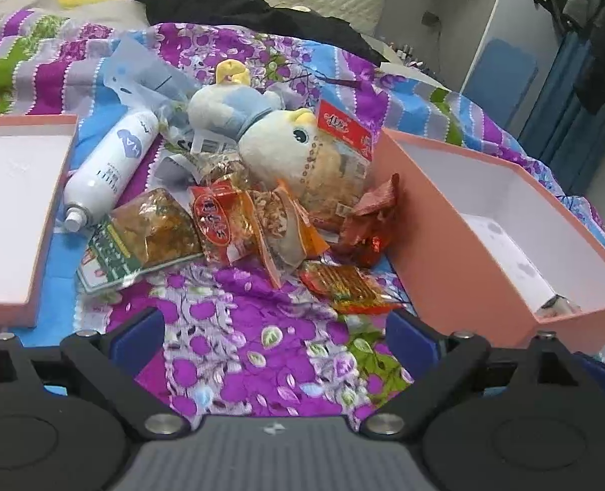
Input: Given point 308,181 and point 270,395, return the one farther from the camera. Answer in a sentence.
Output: That's point 308,181.
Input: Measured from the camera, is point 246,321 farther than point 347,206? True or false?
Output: false
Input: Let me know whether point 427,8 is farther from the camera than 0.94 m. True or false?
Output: true
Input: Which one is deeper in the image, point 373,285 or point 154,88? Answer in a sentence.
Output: Point 154,88 is further.
